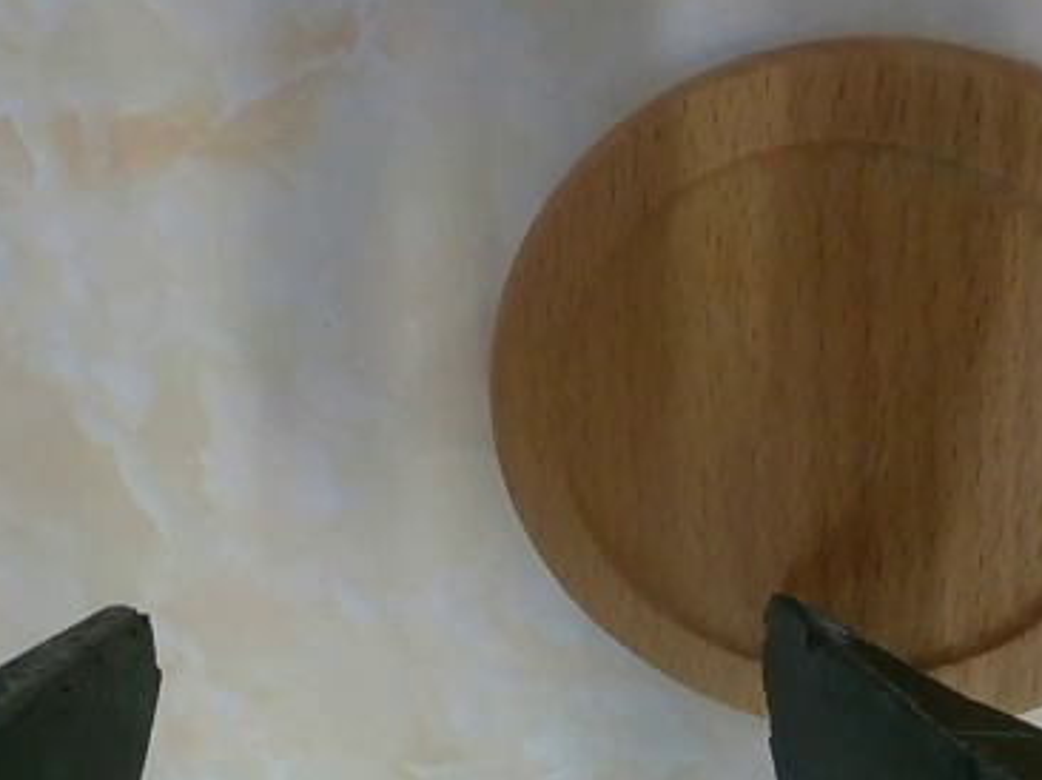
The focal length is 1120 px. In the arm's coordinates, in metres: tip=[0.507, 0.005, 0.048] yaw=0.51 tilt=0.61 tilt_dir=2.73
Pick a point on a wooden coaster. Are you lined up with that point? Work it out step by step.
Wooden coaster: pixel (878, 331)
Where the gripper would land if lowered straight down: (522, 552)
Error right in the picture ≈ 0.047 m
Error up in the picture ≈ 0.041 m
Picture right, in the arm's axes = (cos(yaw), sin(yaw)) = (cos(0.51), sin(0.51)) = (0.873, 0.488)
Picture up, in the arm's axes = (-sin(yaw), cos(yaw)) = (-0.488, 0.873)
Move = error right · picture right + error up · picture up = 0.047 · (0.873, 0.488) + 0.041 · (-0.488, 0.873) = (0.021, 0.059) m
Goal = tip + move = (0.507, 0.005) + (0.021, 0.059) = (0.528, 0.064) m
Length of the move = √(0.021² + 0.059²) = 0.063 m
Lined up (within 0.02 m)? 0.063 ≥ 0.02, so no
